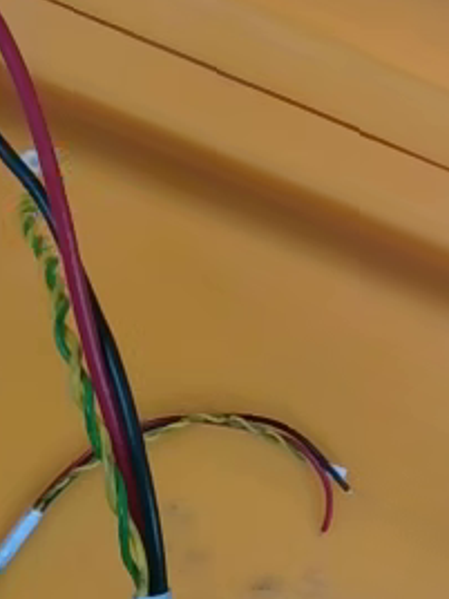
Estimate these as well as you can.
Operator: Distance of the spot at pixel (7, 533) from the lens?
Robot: Approximately 26.3 centimetres.
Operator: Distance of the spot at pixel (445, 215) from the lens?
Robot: Approximately 19.2 centimetres.
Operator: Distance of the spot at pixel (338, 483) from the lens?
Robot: Approximately 26.5 centimetres.
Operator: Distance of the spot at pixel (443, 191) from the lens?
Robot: Approximately 19.1 centimetres.
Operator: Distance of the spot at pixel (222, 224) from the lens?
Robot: Approximately 25.3 centimetres.
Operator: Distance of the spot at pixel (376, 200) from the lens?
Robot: Approximately 19.0 centimetres.
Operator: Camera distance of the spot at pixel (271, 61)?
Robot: Somewhere near 18.5 centimetres.
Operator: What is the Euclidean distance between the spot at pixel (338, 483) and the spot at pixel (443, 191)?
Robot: They're about 10.8 centimetres apart.
